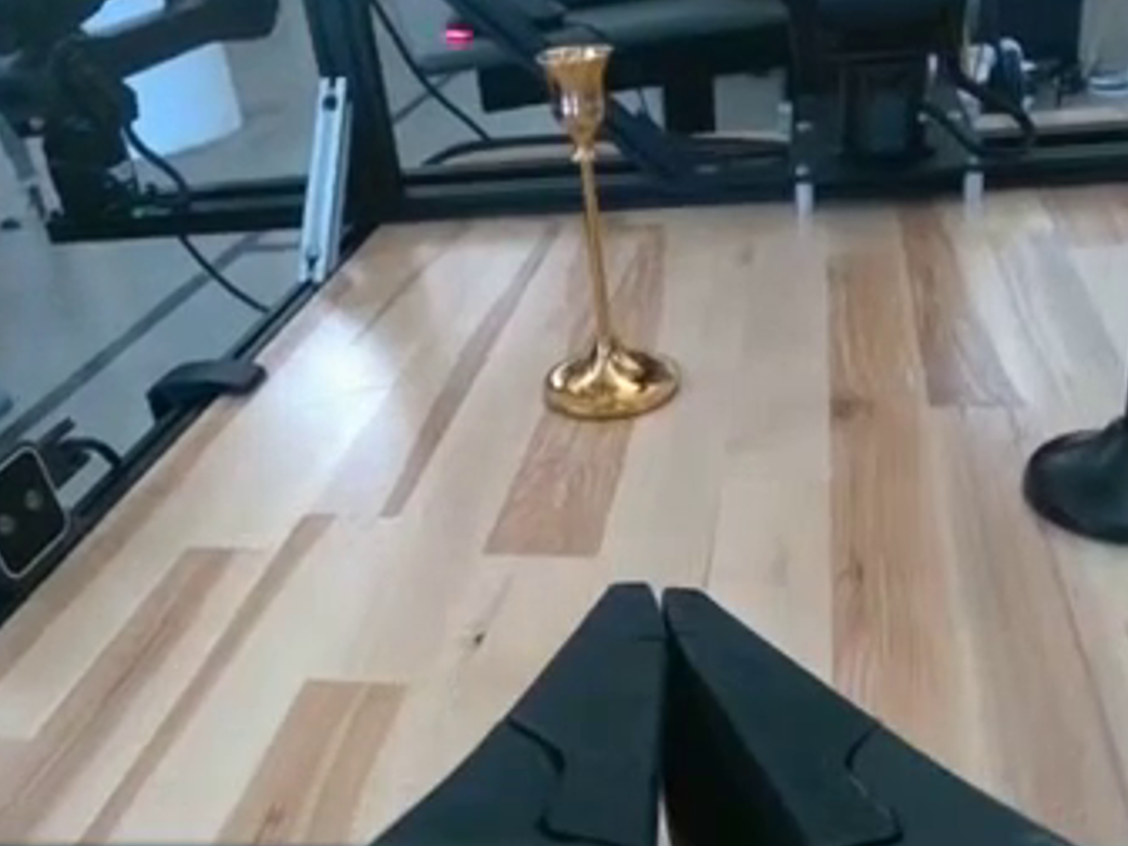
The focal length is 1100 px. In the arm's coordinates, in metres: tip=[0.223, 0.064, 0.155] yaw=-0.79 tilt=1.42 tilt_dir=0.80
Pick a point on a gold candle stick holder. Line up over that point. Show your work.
Gold candle stick holder: at (616, 384)
Going straight down, the gripper lands: below the picture
Offset right in the picture ≈ -0.001 m
Offset up in the picture ≈ 0.383 m
Picture right, in the arm's axes = (cos(yaw), sin(yaw)) = (cos(-0.79), sin(-0.79)) = (0.704, -0.710)
Picture up, in the arm's axes = (-sin(yaw), cos(yaw)) = (0.710, 0.704)
Move = offset right × picture right + offset up × picture up = -0.001 × (0.704, -0.710) + 0.383 × (0.710, 0.704) = (0.271, 0.270) m
New position = tip + move = (0.223, 0.064) + (0.271, 0.270) = (0.494, 0.334) m
Distance to move = √(0.271² + 0.270²) = 0.383 m
Lined up before the move (within 0.02 m)? 0.383 ≥ 0.02, so no
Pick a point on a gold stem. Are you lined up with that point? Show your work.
Gold stem: at (595, 240)
Going straight down, the gripper lands: below the picture
Offset right in the picture ≈ -0.004 m
Offset up in the picture ≈ 0.397 m
Picture right, in the arm's axes = (cos(yaw), sin(yaw)) = (cos(-0.79), sin(-0.79)) = (0.704, -0.710)
Picture up, in the arm's axes = (-sin(yaw), cos(yaw)) = (0.710, 0.704)
Move = offset right × picture right + offset up × picture up = -0.004 × (0.704, -0.710) + 0.397 × (0.710, 0.704) = (0.279, 0.282) m
New position = tip + move = (0.223, 0.064) + (0.279, 0.282) = (0.502, 0.346) m
Distance to move = √(0.279² + 0.282²) = 0.397 m
Lined up (within 0.02 m)? 0.397 ≥ 0.02, so no
